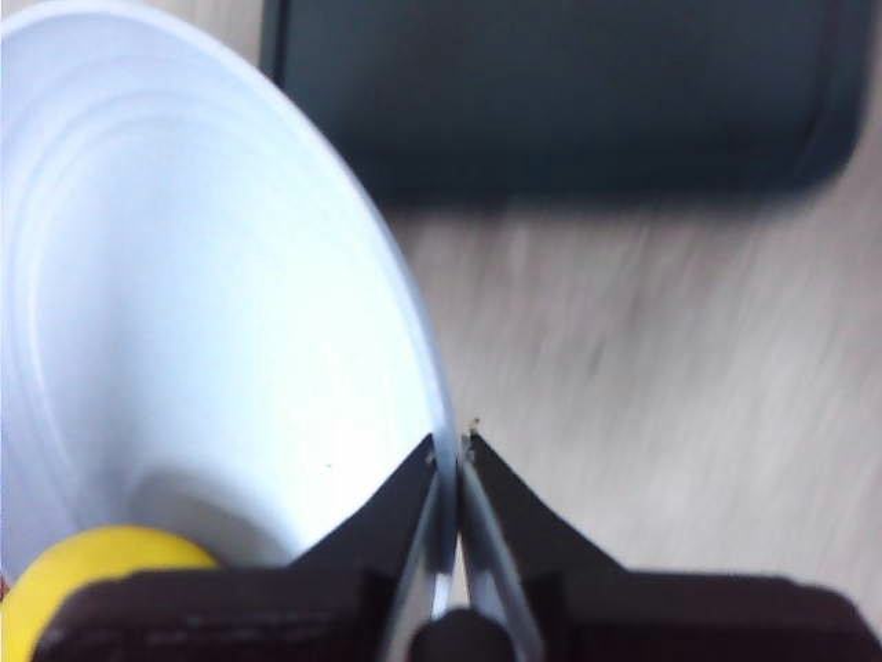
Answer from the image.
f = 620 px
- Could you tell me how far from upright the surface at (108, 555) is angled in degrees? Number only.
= 24
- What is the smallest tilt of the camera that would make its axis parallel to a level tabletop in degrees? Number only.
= 60
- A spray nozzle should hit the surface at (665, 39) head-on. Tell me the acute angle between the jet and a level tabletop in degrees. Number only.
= 89
